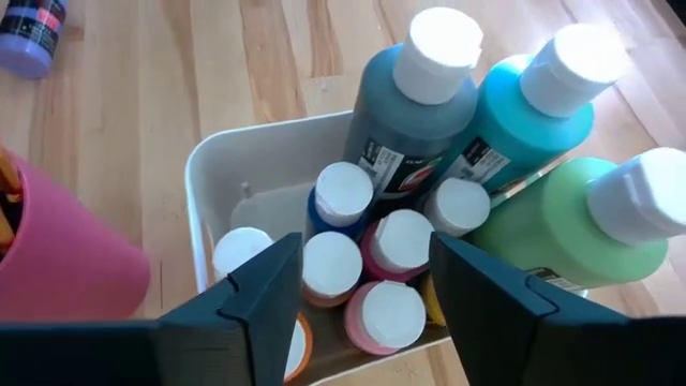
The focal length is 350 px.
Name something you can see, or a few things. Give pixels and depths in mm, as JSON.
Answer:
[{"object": "green bottle", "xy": [584, 232], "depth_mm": 125}, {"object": "turquoise bottle", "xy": [532, 118], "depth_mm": 141}, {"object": "dark teal bottle", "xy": [413, 118], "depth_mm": 137}]

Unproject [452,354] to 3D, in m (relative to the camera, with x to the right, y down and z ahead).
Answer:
(0.076, 0.112, 0.238)

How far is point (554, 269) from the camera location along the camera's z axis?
137mm

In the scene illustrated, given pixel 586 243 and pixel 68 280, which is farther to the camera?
pixel 68 280

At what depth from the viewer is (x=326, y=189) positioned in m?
0.163

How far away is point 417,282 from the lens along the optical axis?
0.188m

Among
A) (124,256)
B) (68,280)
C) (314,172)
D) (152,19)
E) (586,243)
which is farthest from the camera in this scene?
(152,19)

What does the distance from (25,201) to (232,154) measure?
10.2 cm

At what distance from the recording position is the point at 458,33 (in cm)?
12.2

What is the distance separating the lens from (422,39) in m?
0.119

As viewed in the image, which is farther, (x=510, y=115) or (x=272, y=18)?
(x=272, y=18)

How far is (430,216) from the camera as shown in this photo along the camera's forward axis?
173 millimetres

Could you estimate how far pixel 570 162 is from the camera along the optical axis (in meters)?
0.138

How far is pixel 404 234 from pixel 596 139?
272mm

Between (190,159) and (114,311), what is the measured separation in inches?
4.04

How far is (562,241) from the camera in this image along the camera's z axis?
0.128 m

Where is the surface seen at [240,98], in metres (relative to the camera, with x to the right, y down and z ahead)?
(-0.085, -0.077, 0.295)

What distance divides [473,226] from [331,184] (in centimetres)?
6.9
